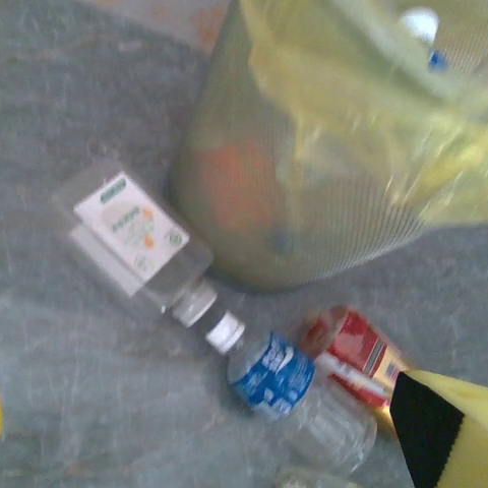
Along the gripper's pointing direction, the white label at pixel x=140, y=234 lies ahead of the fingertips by 24.5 centimeters.
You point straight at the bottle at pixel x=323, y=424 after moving 10.9 centimeters to the right and 20.8 centimeters down.
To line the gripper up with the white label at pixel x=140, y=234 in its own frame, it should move 4.7 centimeters to the left and 7.0 centimeters down.
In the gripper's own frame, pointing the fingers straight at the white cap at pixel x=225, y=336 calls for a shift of 2.6 centimeters to the right and 14.8 centimeters down.
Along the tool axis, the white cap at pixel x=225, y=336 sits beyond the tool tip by 20.6 centimeters.
